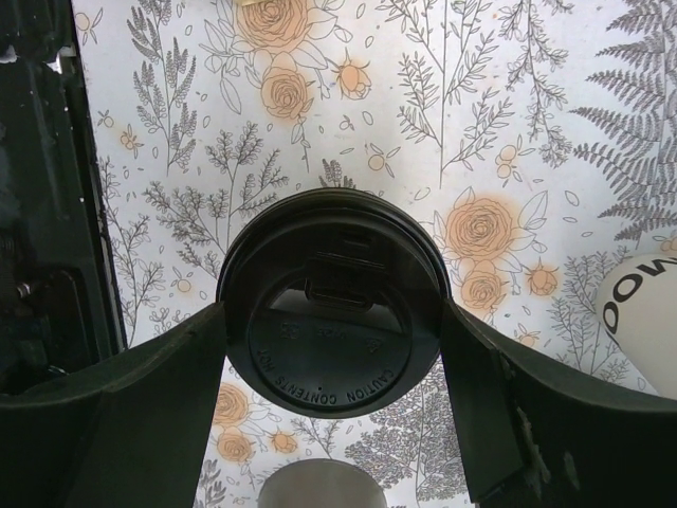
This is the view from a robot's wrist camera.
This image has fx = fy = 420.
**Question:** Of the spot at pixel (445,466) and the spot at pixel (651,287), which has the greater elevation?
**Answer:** the spot at pixel (651,287)

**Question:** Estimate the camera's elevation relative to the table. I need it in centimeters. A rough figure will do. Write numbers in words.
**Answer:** twenty-five centimetres

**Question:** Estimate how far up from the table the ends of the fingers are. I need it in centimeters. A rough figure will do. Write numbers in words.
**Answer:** twelve centimetres

